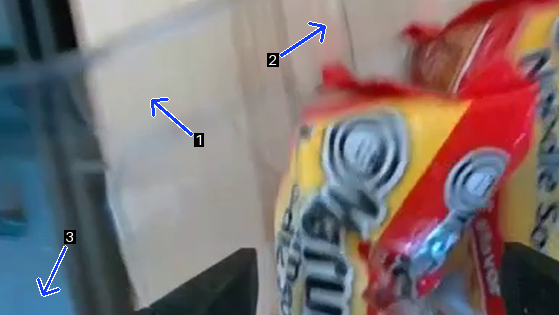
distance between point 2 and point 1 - 8.3 centimetres
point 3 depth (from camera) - 22.6 centimetres
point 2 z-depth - 20.2 centimetres
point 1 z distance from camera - 21.6 centimetres
